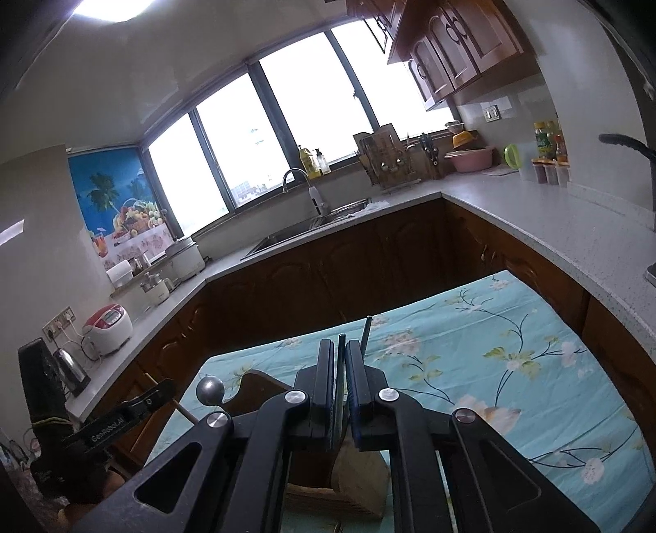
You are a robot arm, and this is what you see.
Input: Find a ball-ended utensil. Give the pixel, then the depth in m.
Output: x=210, y=390, 0.21 m
Input: I'm trying to tell which is farther from the camera, the spot at pixel x=354, y=175 or the spot at pixel x=443, y=197.
Output: The spot at pixel x=354, y=175.
Input: Estimate the camera's range to the spot at pixel x=176, y=426. In m, please.
Output: Approximately 0.37 m.
